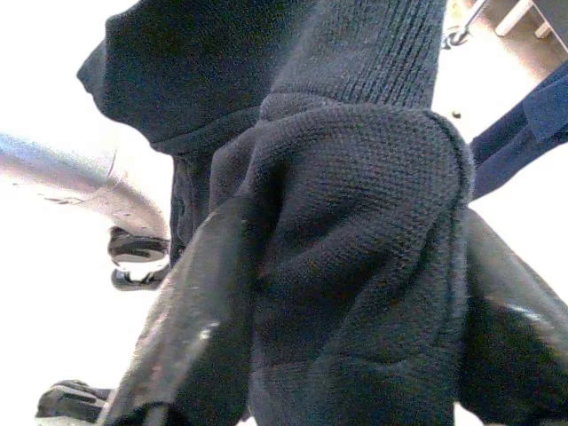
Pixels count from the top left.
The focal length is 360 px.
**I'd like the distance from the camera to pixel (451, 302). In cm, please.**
5.9cm

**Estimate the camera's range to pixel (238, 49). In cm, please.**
10.8cm

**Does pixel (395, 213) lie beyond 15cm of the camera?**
no

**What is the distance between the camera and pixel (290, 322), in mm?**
87mm

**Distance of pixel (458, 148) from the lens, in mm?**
61mm

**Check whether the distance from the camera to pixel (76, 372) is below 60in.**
yes

